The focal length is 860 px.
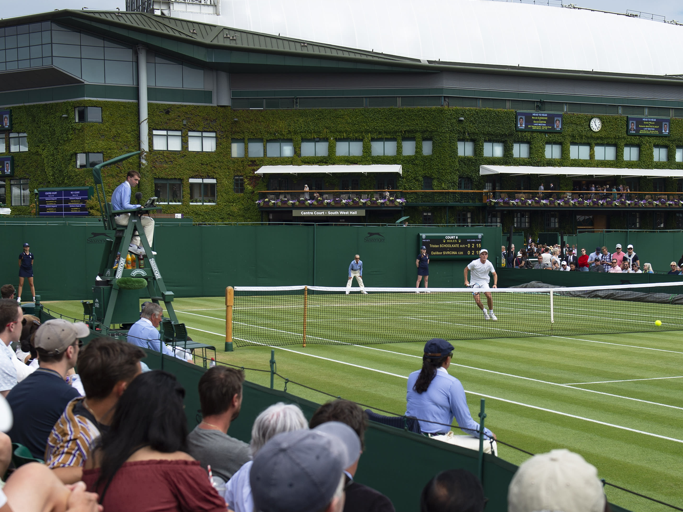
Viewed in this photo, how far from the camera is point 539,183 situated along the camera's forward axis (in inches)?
2474

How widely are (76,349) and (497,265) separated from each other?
37507 mm

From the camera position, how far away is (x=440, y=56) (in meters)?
71.2

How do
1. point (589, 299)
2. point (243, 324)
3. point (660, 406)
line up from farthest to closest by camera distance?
point (589, 299) → point (243, 324) → point (660, 406)

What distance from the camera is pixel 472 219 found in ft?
202

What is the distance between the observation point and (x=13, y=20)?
5661 centimetres

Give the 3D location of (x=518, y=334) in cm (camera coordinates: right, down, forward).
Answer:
(459, 204, 2190)

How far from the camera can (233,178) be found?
61229 millimetres

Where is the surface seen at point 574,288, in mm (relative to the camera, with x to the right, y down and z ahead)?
(7038, 979, 25426)

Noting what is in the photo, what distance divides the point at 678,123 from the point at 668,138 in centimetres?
136

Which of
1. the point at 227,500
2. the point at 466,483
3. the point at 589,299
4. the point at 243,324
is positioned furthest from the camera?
the point at 589,299

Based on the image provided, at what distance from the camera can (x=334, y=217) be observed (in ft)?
205

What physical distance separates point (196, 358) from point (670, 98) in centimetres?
5997

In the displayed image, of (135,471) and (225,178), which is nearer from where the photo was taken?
(135,471)

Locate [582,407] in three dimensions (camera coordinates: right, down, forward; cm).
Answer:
(361, 227, 1259)

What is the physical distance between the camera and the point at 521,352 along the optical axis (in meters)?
18.6

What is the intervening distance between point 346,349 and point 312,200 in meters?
40.8

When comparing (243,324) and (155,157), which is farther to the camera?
(155,157)

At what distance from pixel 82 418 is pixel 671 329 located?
813 inches

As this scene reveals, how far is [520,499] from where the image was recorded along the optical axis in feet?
9.00

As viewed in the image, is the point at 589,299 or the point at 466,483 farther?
the point at 589,299

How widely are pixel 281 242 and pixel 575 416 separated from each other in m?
28.9

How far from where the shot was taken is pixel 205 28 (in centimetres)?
5907
